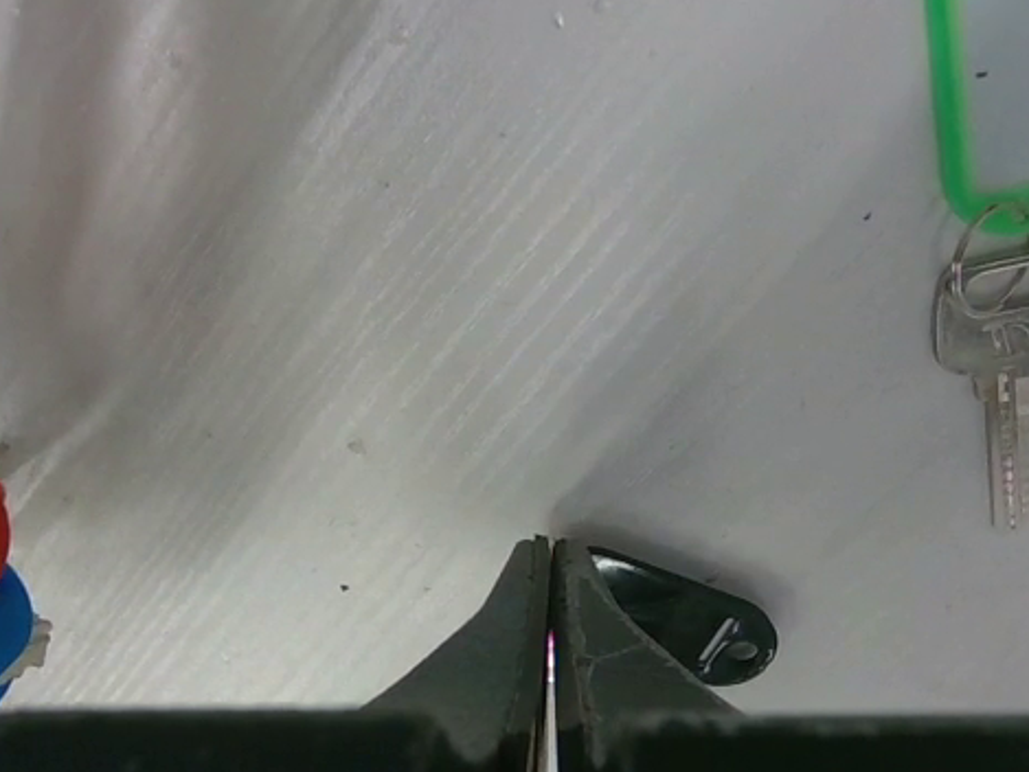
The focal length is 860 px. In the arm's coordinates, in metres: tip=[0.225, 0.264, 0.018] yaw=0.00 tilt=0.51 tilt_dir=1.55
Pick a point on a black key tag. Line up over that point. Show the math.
Black key tag: pixel (694, 615)
Where the gripper would land: (552, 532)
Error right in the image ≈ 0.026 m
Error up in the image ≈ -0.016 m
Image right, in the arm's axes = (cos(yaw), sin(yaw)) = (cos(0.00), sin(0.00)) = (1.000, 0.000)
Image up, in the arm's axes = (-sin(yaw), cos(yaw)) = (0.000, 1.000)
Move = error right × image right + error up × image up = 0.026 × (1.000, 0.000) + (-0.016) × (0.000, 1.000) = (0.026, -0.016) m
Target = tip + move = (0.225, 0.264) + (0.026, -0.016) = (0.251, 0.248) m
Length of the move = √(0.026² + (-0.016)²) = 0.031 m
Lined up before the move (within 0.02 m)? 0.031 ≥ 0.02, so no
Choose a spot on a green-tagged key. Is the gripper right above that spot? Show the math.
Green-tagged key: pixel (1008, 117)
Where the gripper would land: (552, 532)
Error right in the image ≈ 0.070 m
Error up in the image ≈ 0.072 m
Image right, in the arm's axes = (cos(yaw), sin(yaw)) = (cos(0.00), sin(0.00)) = (1.000, 0.000)
Image up, in the arm's axes = (-sin(yaw), cos(yaw)) = (0.000, 1.000)
Move = error right × image right + error up × image up = 0.070 × (1.000, 0.000) + 0.072 × (0.000, 1.000) = (0.070, 0.072) m
Target = tip + move = (0.225, 0.264) + (0.070, 0.072) = (0.295, 0.336) m
Length of the move = √(0.070² + 0.072²) = 0.100 m
Lined up (within 0.02 m)? 0.100 ≥ 0.02, so no
